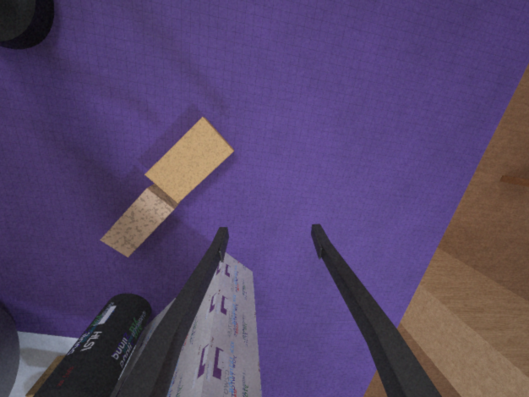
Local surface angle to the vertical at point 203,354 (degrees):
1
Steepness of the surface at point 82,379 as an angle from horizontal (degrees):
90
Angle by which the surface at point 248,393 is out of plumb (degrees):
0
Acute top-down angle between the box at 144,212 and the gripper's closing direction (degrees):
41
